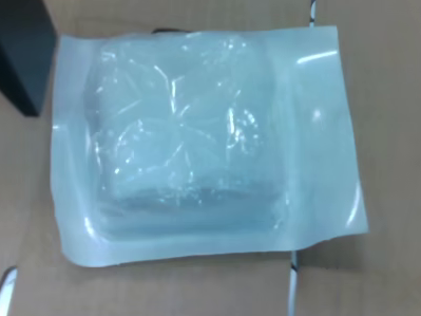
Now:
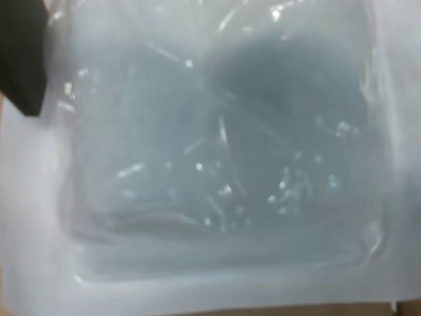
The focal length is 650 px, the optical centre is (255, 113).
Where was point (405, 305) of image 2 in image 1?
[297, 263]
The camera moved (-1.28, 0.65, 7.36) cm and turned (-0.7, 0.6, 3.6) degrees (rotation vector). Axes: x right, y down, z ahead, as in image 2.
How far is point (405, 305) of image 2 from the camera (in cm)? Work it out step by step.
In image 1: (297, 263)
Lens distortion: small
With the camera's turn undone = (297, 263) rotated by (0.7, -0.6, -3.6) degrees = (299, 252)
Parallax in x = 299 - 405 = -106 px
Pixels from centre = 299 - 255 = 44 px
Depth = (focal length * move right - pixels from centre * move ahead) / parallax = (650 * (-1.28) - 44 * 7.36) / (-106) = (-832 - 323.84) / (-106) = -1155.84 / (-106) = 10.9 cm
